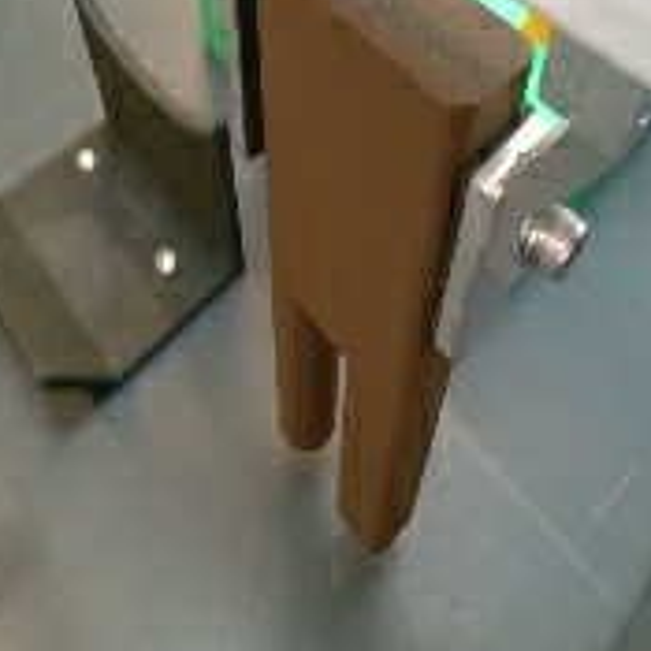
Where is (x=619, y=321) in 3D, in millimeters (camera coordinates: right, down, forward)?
(149, -1, 295)

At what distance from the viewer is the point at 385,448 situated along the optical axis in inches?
6.64

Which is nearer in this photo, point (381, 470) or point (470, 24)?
point (470, 24)

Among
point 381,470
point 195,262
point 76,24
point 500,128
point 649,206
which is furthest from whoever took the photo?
point 76,24

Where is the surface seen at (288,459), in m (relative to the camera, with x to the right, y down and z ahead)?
(-0.017, 0.045, 0.259)

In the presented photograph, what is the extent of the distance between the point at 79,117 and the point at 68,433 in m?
0.17

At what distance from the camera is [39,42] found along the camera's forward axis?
0.39 m

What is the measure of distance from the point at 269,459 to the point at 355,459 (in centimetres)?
8.0

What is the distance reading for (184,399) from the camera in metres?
0.27

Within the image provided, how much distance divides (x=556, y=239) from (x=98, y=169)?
0.28 metres

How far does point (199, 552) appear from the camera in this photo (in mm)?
240

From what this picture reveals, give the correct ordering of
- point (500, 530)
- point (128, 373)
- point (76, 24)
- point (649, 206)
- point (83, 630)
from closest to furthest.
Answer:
point (83, 630)
point (500, 530)
point (128, 373)
point (649, 206)
point (76, 24)

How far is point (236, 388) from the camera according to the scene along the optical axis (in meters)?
0.27

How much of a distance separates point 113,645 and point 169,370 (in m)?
0.10

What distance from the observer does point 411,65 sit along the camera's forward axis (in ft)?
0.35

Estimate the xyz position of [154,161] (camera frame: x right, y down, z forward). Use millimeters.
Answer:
(-92, -66, 313)

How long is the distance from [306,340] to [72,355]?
0.12 meters

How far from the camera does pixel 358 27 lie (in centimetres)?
11.2

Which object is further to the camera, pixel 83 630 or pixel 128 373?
pixel 128 373

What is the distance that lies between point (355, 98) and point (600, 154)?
0.158 ft

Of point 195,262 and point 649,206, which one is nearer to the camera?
point 195,262

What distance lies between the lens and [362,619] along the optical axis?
23.0 cm

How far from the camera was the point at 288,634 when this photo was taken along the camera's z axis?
22.7 centimetres
